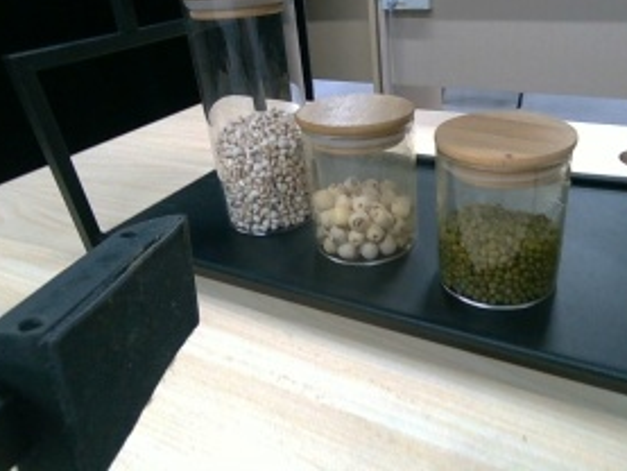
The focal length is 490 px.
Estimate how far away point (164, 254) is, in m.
0.083
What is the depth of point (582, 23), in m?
1.584
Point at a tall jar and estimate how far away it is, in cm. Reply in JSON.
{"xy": [236, 7], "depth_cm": 27.9}
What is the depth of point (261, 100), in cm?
30.6
